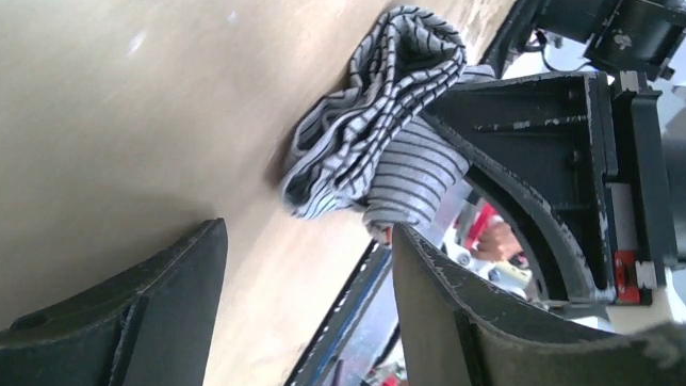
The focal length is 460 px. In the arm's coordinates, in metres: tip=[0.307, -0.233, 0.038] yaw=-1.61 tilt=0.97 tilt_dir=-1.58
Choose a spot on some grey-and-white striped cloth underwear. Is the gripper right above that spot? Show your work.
Grey-and-white striped cloth underwear: at (373, 164)
Spot straight below the gripper: (244, 191)
Gap right in the picture ≈ 0.052 m
Gap up in the picture ≈ -0.020 m (measured parallel to the ground, though from here the point appears above the landing spot)
Picture right, in the arm's axes = (cos(yaw), sin(yaw)) = (cos(-1.61), sin(-1.61)) = (-0.039, -0.999)
Picture up, in the arm's axes = (-sin(yaw), cos(yaw)) = (0.999, -0.039)
Move = gap right × picture right + gap up × picture up = 0.052 × (-0.039, -0.999) + (-0.020) × (0.999, -0.039) = (-0.022, -0.051) m
Target = tip + move = (0.307, -0.233) + (-0.022, -0.051) = (0.285, -0.284) m
Length of the move = √((-0.022)² + (-0.051)²) = 0.056 m
Lined up (within 0.02 m)? 0.056 ≥ 0.02, so no
